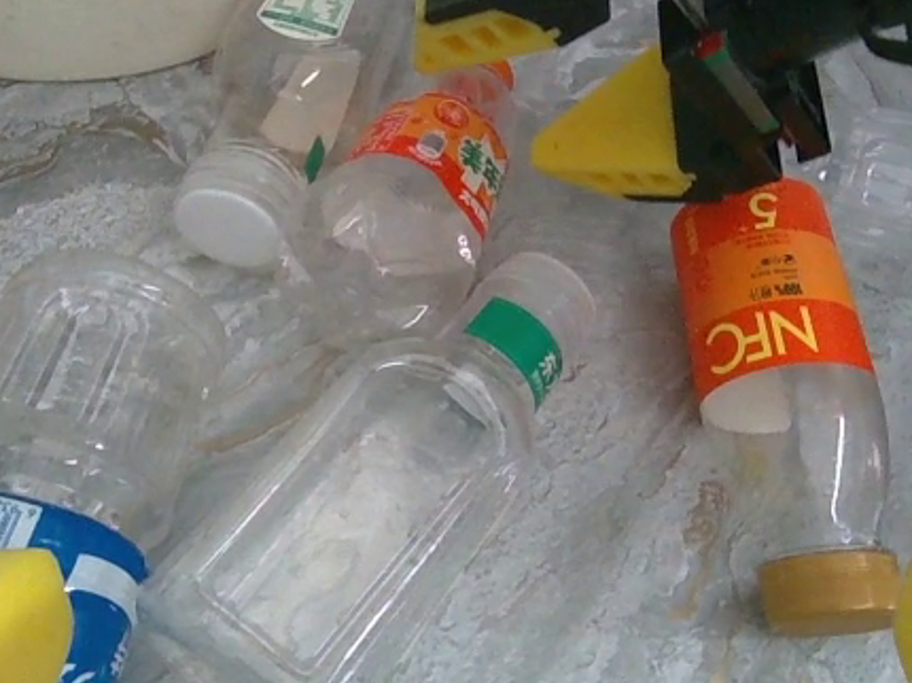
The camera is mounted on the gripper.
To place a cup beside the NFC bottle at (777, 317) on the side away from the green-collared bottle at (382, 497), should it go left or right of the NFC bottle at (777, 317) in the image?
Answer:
right
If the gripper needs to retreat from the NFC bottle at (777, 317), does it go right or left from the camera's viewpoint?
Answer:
left
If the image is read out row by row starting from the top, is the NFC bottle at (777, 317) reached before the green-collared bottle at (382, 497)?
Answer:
yes
